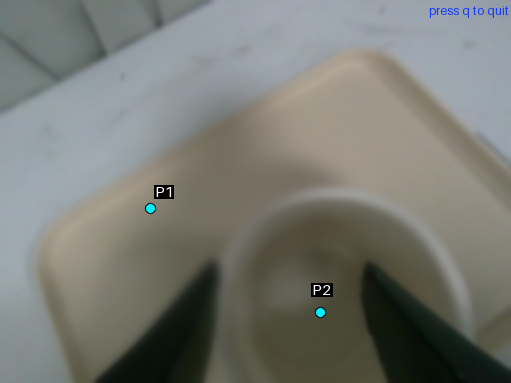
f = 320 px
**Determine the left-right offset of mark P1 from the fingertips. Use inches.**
Left: 3.3 inches

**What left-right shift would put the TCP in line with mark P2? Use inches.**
Right: 1.2 inches

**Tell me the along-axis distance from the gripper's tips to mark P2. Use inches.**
2.0 inches

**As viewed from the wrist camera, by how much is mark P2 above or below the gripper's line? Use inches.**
Down: 3.3 inches

